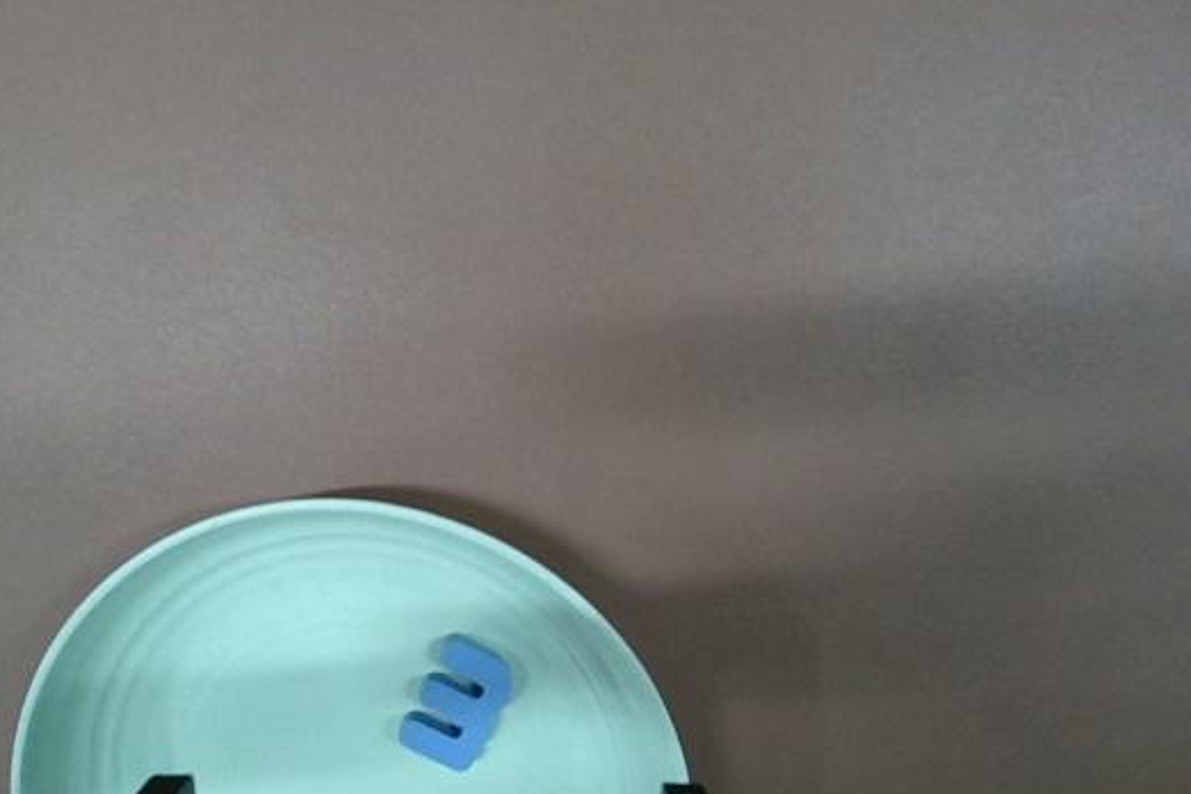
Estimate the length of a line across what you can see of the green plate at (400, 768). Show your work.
Physical span ≈ 19.4 cm
Edges: (12, 768), (683, 768)
Span in pixels = 683 - 12 = 671 px
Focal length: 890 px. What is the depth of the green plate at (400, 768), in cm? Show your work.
Distance from the camera = focal length × physical span / span in pixels = 890 × 19.4 / 671 = 25.7 cm
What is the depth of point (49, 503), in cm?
27.0
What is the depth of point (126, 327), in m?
0.259
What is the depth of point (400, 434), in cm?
25.9
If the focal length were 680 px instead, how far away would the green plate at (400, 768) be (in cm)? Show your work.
Distance from the camera = focal length × physical span / span in pixels = 680 × 19.4 / 671 = 19.7 cm
